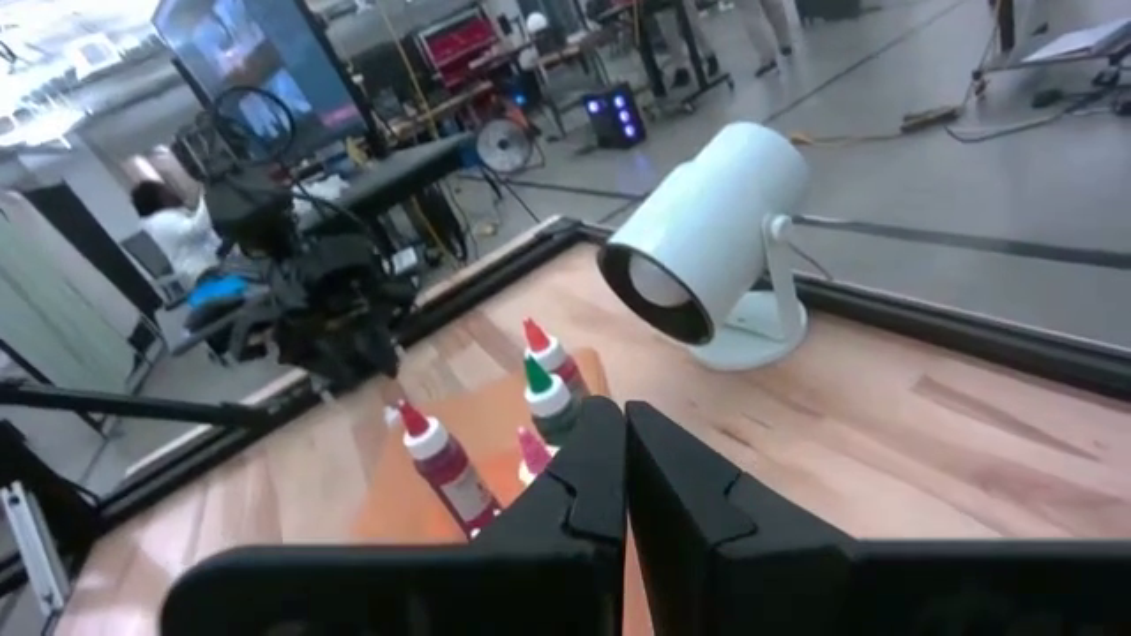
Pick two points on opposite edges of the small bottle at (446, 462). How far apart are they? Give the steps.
Real size ~ 3.2 cm
Endpoints: (425, 478), (464, 450)
Apparent size = sqrt((464 - 425)**2 + (478 - 450)**2) = 48 px
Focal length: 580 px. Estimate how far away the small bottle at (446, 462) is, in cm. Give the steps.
Depth = focal length * real size / apparent size = 580 * 3.2 / 48 = 38.7 cm
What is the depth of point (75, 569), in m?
0.638
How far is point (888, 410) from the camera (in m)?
0.376
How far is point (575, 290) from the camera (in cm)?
73.2
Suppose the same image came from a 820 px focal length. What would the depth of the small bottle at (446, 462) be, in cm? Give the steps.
Depth = focal length * real size / apparent size = 820 * 3.2 / 48 = 54.7 cm
